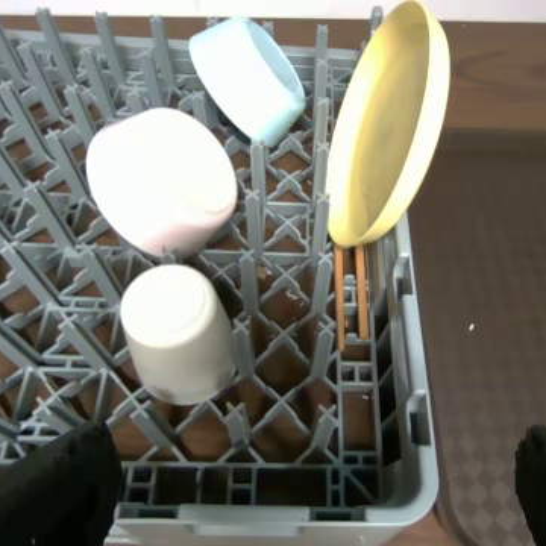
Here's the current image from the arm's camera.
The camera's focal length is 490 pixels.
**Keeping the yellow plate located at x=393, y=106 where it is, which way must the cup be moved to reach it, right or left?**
right

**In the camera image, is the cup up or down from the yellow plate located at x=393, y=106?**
down

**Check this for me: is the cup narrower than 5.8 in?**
yes

